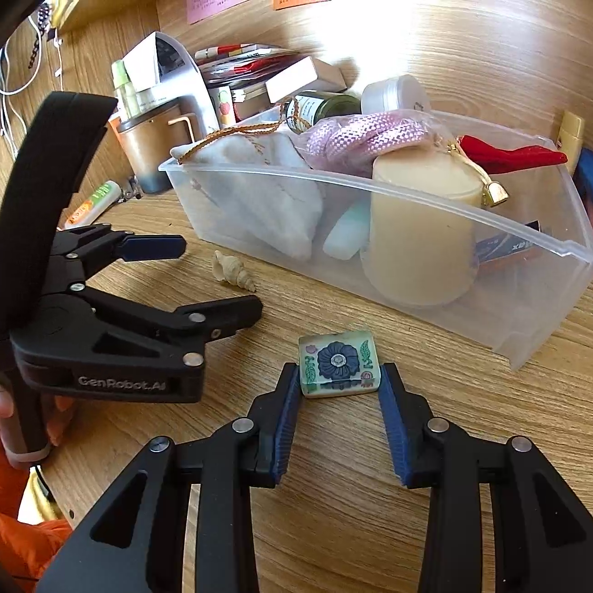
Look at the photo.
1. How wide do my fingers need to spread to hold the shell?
1.8 centimetres
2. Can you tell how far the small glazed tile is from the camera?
12.3 centimetres
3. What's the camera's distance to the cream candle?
10.2 centimetres
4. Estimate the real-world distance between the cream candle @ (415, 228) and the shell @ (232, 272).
11.6 centimetres
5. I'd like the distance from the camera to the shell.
16.8 centimetres
